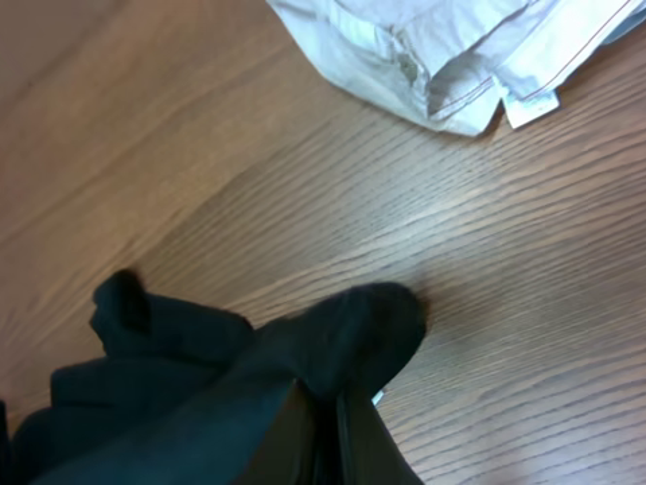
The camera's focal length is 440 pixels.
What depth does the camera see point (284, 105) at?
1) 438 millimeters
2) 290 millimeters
1

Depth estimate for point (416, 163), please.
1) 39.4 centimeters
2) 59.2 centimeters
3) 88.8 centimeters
1

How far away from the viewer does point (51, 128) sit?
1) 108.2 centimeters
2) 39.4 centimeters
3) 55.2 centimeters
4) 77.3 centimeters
3

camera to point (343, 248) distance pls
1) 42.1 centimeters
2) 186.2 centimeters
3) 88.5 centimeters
1

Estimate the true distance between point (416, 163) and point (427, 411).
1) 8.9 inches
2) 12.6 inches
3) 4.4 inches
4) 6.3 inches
1

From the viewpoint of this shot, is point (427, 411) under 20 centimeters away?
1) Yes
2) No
2

